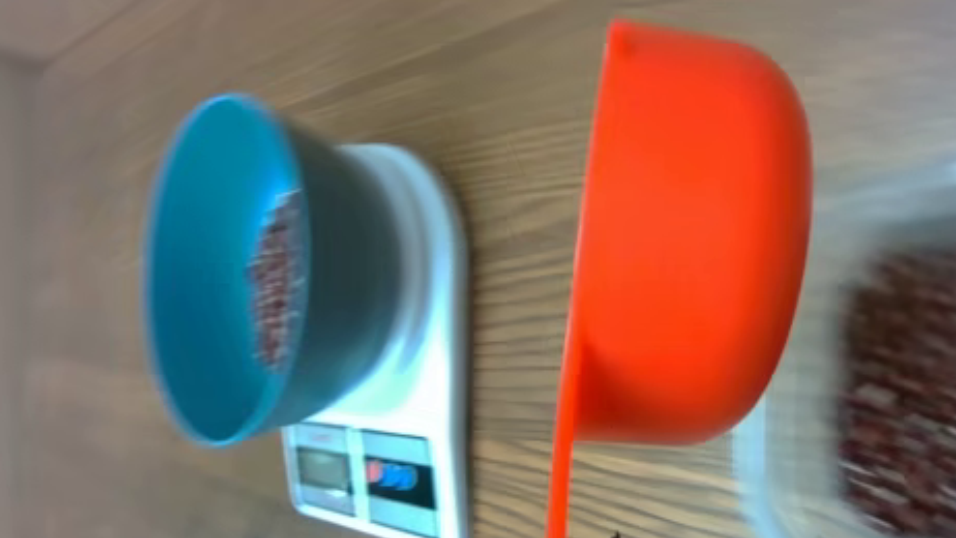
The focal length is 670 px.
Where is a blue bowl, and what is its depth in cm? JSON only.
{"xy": [245, 160], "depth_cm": 36.3}
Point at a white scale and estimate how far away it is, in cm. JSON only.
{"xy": [373, 452], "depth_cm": 37.5}
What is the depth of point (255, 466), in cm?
49.7
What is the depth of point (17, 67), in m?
0.833
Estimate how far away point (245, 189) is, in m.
0.378
